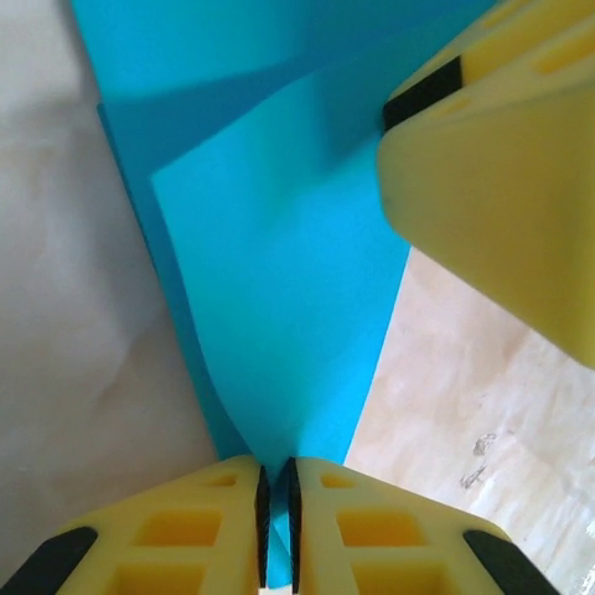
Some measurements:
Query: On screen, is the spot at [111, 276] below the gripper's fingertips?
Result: No.
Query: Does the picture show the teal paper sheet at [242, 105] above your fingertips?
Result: Yes.
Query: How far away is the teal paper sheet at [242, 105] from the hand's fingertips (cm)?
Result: 6.8 centimetres.
